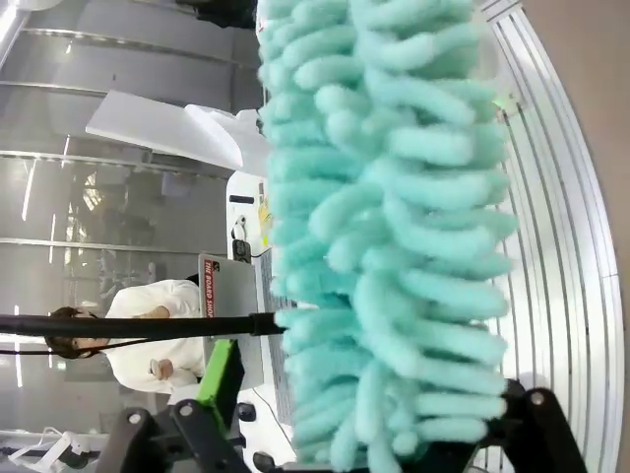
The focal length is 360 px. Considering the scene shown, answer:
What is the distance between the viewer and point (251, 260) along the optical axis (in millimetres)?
973

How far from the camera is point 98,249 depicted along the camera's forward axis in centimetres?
204.3

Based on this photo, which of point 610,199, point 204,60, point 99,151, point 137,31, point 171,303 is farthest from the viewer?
point 204,60

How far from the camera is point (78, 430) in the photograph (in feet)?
5.566

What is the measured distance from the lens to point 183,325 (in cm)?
30.2

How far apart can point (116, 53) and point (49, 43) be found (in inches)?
24.37

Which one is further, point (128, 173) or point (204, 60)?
point (204, 60)

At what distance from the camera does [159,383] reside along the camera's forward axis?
127.6cm

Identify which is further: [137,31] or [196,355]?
[137,31]

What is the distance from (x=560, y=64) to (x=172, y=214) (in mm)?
2479

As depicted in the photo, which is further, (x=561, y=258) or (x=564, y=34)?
(x=561, y=258)

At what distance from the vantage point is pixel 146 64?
247.8 cm

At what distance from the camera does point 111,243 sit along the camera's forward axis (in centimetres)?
210.3

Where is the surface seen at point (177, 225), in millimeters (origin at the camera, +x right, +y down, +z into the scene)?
(-990, -135, 2408)

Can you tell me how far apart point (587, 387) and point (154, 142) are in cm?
69.7

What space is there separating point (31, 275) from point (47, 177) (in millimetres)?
668

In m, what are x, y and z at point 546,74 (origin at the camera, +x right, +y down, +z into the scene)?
(0.365, -0.268, 0.431)

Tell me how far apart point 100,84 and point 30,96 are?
0.607 metres

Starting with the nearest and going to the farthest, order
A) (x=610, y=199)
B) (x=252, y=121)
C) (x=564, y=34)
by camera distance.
(x=610, y=199) → (x=564, y=34) → (x=252, y=121)

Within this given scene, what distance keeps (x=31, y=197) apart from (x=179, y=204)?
3.643 feet

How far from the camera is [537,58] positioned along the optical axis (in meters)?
0.439

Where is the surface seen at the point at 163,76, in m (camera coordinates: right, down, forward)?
(-1.286, -1.416, 2.580)

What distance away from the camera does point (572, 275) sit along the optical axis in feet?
1.319
